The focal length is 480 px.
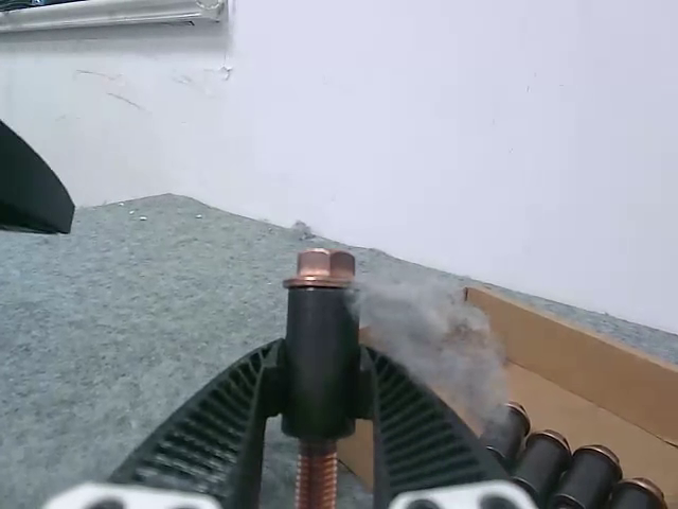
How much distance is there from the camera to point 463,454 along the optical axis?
0.09m

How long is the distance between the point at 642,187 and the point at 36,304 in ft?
1.64

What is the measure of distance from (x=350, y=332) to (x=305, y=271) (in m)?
0.02

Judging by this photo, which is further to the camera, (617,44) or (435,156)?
(435,156)

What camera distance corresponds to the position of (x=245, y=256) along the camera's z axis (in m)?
0.51

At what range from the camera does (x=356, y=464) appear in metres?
0.23

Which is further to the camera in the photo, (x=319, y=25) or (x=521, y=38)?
(x=319, y=25)

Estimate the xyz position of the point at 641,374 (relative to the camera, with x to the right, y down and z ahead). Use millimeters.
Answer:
(168, 69, 274)

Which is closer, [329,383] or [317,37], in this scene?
[329,383]

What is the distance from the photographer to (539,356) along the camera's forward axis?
32.0cm

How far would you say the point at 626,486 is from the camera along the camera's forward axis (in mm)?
206

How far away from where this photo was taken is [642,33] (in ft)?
1.24

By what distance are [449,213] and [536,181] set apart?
0.09 meters

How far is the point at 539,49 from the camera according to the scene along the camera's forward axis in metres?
0.42

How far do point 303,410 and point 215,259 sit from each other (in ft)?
1.32

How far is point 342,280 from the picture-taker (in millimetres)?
122

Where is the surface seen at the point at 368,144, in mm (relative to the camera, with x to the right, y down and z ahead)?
(22, -125, 543)

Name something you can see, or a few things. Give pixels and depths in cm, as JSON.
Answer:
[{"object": "open cardboard box", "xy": [593, 366], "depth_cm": 29.3}]
